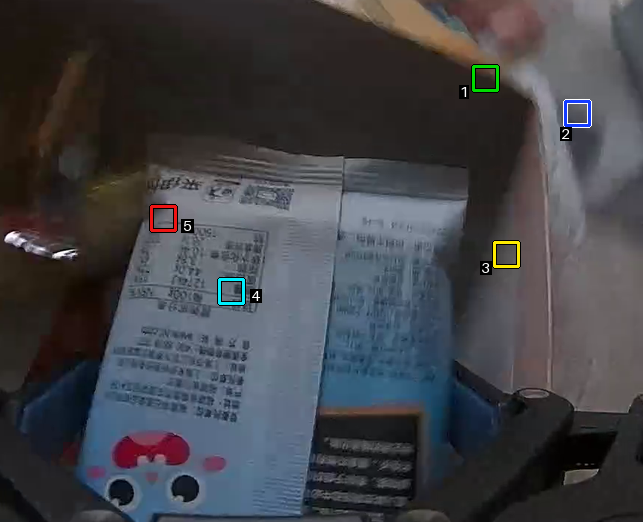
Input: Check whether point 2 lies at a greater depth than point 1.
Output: yep
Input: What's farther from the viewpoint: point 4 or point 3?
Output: Of the pair point 4 and point 3, the one farther out is point 3.
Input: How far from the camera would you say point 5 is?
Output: From the viewpoint of this photo, point 5 is 12.6 cm away.
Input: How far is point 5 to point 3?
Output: The estimated distance from point 3 to point 5 is 10.7 cm.
